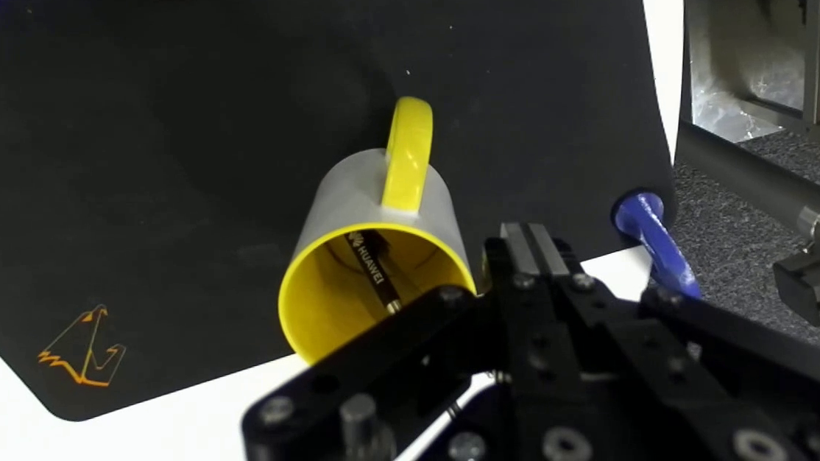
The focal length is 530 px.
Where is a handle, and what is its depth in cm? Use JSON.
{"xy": [411, 130], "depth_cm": 21.5}
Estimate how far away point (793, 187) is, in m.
0.403
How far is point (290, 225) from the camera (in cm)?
31.5
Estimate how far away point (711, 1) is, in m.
0.637
